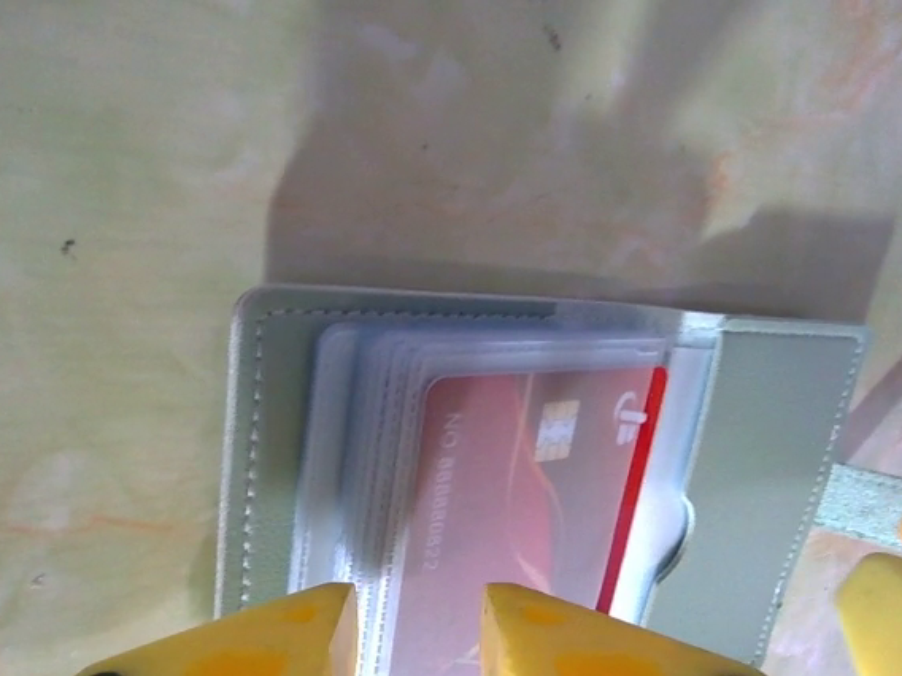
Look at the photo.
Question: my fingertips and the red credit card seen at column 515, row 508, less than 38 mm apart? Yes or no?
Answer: Yes.

